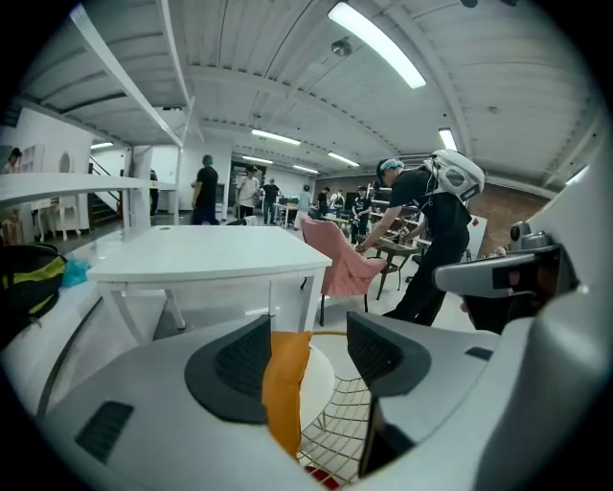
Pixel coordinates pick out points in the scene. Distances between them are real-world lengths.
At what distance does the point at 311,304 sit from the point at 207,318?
0.963 m

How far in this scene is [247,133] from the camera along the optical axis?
326.5 cm

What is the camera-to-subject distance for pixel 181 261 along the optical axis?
0.338 meters

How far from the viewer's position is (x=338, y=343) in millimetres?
960

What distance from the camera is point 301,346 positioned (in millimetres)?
378

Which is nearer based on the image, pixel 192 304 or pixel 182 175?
pixel 192 304

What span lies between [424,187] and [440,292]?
0.865m

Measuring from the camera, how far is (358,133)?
2.838 metres

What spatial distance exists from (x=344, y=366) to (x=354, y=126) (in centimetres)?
369.0

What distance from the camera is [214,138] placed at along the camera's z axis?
11.292 feet

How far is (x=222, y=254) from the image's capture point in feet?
1.434

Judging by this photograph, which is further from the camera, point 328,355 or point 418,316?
point 418,316

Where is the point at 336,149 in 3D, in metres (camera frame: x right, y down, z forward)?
(0.876, -3.030, 4.045)

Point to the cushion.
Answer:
(283,384)

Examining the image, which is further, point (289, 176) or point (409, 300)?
point (289, 176)

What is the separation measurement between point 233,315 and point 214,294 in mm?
358

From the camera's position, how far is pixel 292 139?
308.3 centimetres

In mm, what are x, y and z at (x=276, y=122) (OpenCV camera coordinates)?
(-794, -2992, 2860)
